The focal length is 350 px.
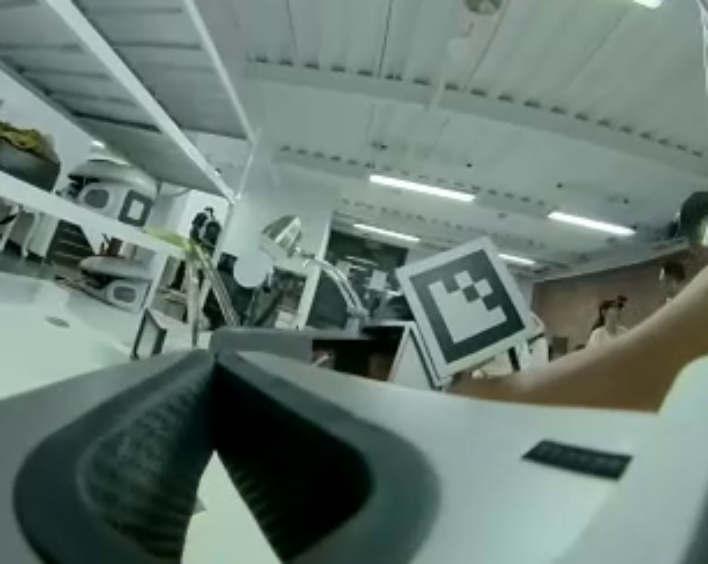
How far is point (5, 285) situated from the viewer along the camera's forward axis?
2.792 feet

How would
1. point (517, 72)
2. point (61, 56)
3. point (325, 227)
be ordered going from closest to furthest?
point (61, 56)
point (517, 72)
point (325, 227)

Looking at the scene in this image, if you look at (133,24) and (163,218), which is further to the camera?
(163,218)

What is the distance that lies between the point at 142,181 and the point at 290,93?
2356 mm

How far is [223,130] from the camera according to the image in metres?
1.900

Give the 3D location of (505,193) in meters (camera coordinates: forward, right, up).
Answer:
(4.624, 1.984, 1.030)

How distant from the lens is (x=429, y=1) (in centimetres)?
181.3

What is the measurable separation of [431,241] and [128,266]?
4637 mm

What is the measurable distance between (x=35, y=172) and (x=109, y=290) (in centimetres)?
80.3

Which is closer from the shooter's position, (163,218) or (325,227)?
(163,218)

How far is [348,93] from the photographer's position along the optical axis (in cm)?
266.3

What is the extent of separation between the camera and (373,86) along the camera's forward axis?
2664mm

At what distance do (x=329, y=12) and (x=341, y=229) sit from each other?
11.389 feet

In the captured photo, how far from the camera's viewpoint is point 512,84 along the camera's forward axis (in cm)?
253.1

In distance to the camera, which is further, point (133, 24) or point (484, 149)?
point (484, 149)

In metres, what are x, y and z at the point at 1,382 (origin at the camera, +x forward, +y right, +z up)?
(0.302, -0.409, -0.167)

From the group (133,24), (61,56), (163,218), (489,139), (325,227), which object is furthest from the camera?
(325,227)

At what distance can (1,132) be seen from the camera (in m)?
0.614

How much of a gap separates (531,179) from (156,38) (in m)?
4.192

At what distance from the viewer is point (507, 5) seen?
69.52 inches

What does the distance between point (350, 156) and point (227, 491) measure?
435.8 centimetres

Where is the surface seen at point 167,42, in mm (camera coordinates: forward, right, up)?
(1042, -698, 962)

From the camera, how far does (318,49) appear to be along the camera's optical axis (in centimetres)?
237.1
